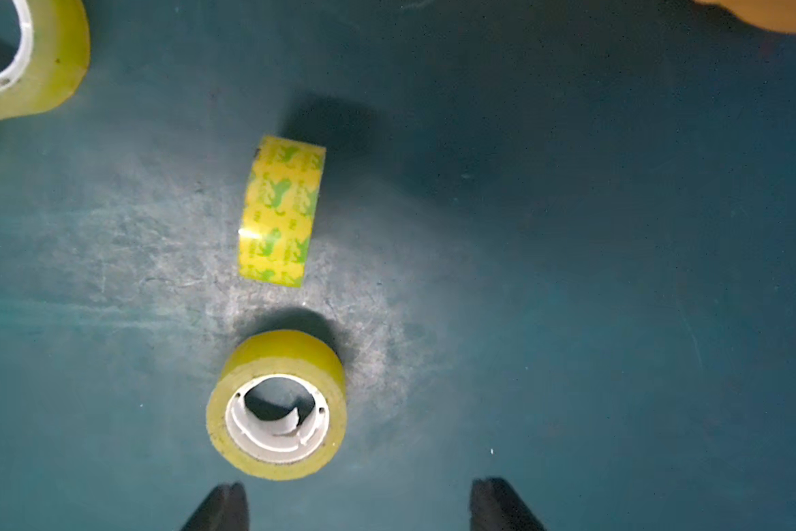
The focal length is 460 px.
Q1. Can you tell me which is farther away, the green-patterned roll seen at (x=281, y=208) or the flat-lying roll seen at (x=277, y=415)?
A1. flat-lying roll

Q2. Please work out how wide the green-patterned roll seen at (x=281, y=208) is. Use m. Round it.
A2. 0.02

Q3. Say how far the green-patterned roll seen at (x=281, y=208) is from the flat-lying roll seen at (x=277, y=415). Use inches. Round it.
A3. 3

